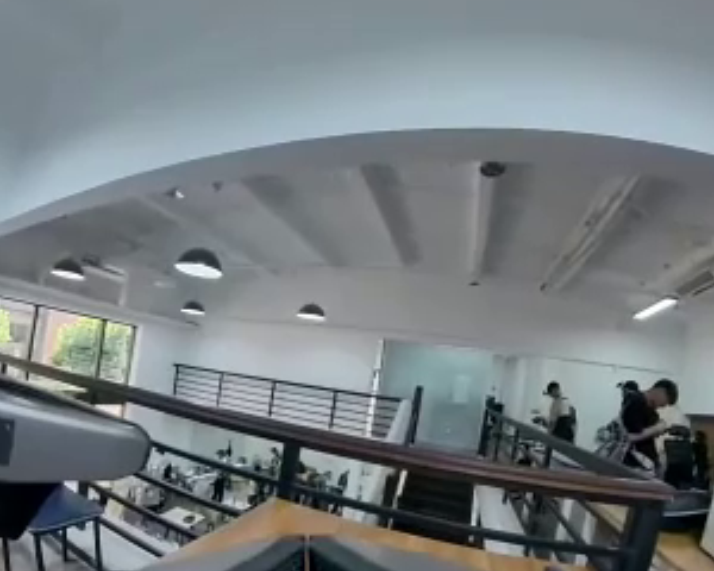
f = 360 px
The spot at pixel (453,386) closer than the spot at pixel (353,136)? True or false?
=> False
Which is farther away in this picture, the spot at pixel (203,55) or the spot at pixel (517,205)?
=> The spot at pixel (517,205)
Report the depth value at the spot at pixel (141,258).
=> 5.58 m
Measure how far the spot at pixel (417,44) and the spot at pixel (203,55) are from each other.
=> 1.26 m
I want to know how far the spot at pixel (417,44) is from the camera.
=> 1.51 m
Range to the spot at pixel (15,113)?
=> 2.37 m
